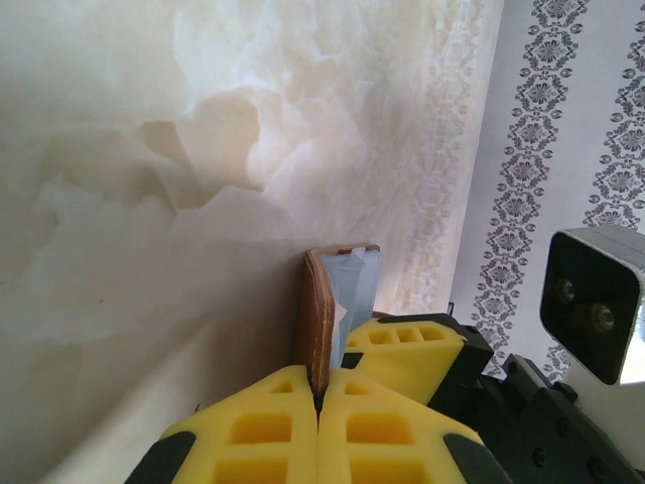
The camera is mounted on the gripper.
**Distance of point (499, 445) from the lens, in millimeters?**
About 163 mm.

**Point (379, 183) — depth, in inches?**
About 8.6 in.

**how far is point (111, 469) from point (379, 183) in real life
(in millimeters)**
About 174 mm.

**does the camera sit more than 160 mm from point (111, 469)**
No.

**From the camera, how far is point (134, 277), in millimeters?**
About 84 mm.

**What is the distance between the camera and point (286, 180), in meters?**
About 0.132 m.

